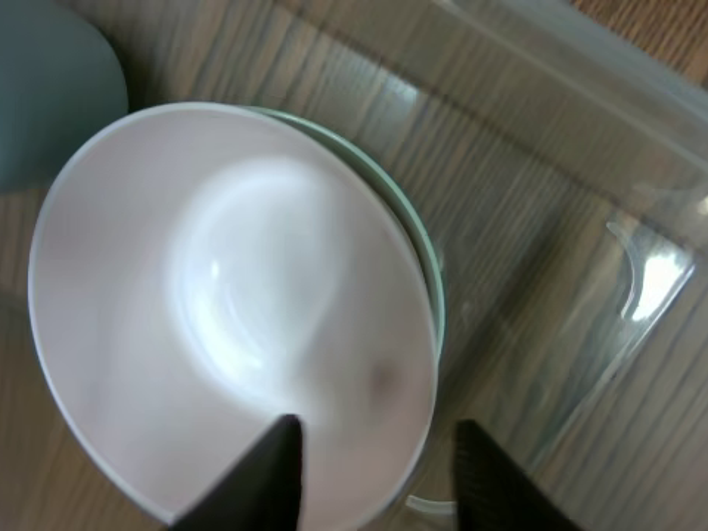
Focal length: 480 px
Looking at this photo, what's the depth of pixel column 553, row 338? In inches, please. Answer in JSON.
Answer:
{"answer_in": 7}
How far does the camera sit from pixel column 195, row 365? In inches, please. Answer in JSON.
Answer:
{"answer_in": 7}
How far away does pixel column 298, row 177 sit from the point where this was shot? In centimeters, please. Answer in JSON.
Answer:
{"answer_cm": 16}
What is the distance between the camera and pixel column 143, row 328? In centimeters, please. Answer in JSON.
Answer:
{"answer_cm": 16}
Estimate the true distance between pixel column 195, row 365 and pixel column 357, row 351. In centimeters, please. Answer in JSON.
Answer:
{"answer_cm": 6}
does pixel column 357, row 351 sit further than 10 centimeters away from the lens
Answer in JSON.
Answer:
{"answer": true}
